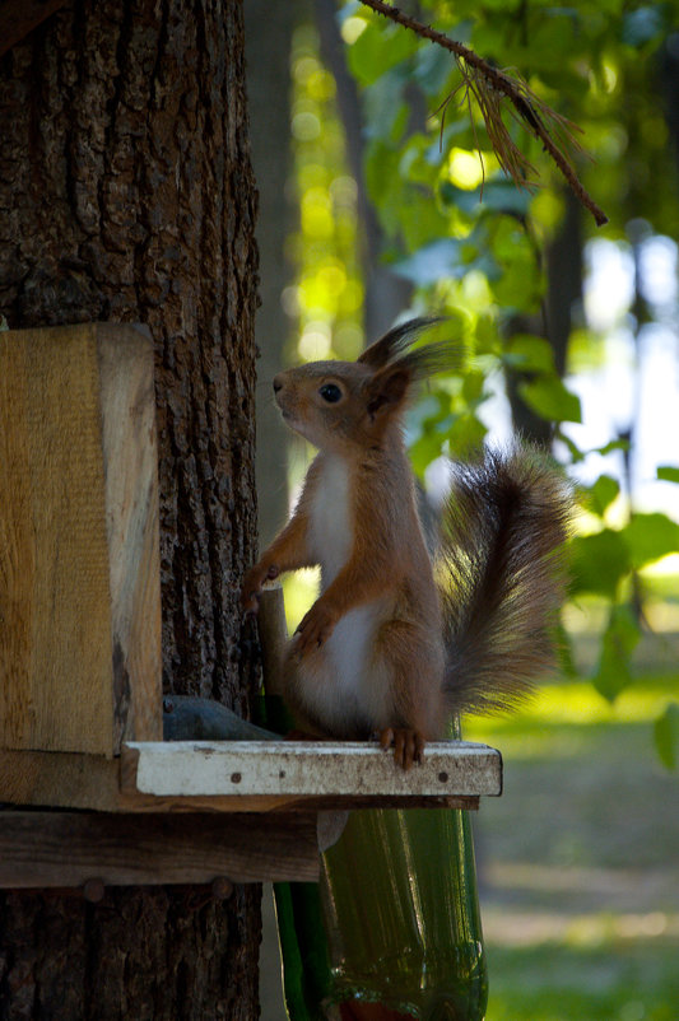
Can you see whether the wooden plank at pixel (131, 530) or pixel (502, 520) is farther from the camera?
pixel (502, 520)
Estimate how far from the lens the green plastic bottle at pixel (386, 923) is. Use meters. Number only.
0.981
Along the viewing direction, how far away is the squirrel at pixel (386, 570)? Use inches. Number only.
39.2
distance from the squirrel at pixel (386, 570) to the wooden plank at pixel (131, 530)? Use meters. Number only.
0.188
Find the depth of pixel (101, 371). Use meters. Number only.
0.844
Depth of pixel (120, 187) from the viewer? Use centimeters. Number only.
97.5
